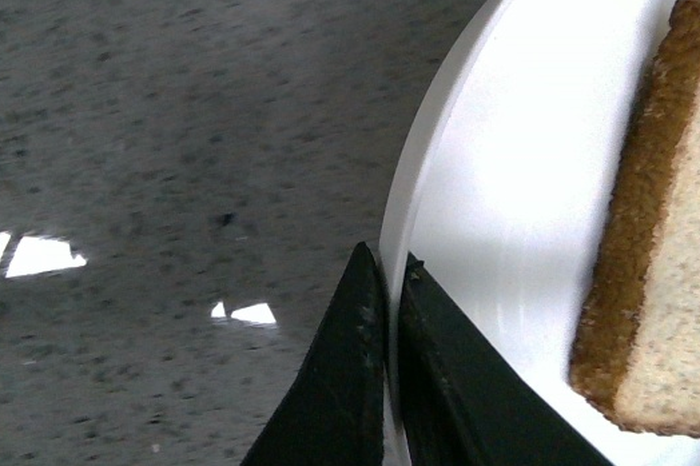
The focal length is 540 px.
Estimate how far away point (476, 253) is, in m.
0.118
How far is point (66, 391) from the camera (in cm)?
12.6
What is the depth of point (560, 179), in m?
0.128
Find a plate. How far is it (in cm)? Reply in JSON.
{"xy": [501, 186], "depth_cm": 11.9}
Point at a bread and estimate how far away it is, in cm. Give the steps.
Pixel: (661, 353)
Opposite edges: (660, 44), (660, 431)
Size in pixels = 431 - 44 = 387 px
True size: about 9.7 cm
Depth = focal length * true size / size in pixels = 540 * 9.7 / 387 = 13.5 cm
